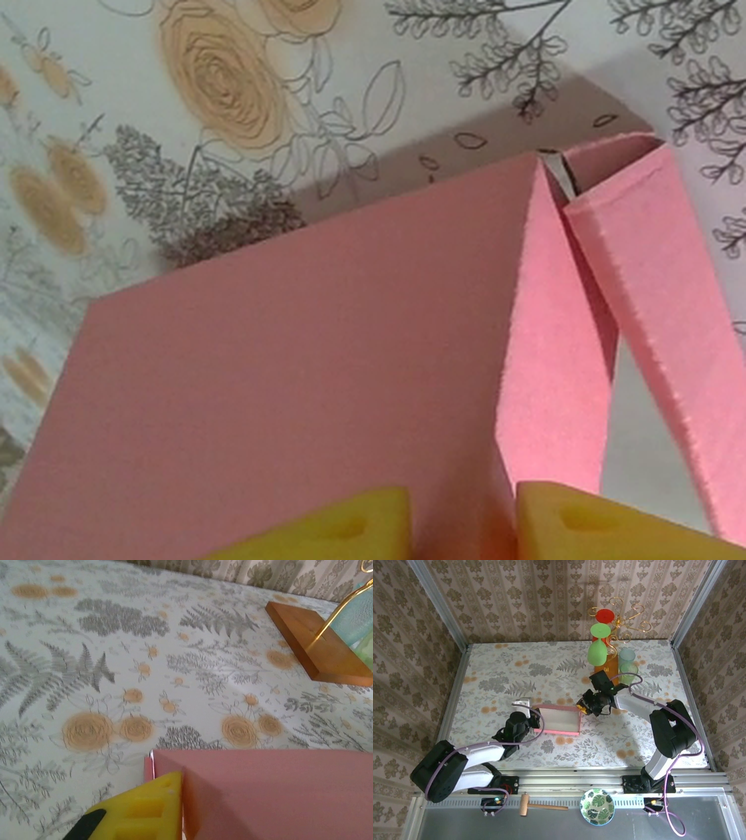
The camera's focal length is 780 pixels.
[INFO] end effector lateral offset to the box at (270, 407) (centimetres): 3.5 left
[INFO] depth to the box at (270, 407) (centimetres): 14.5
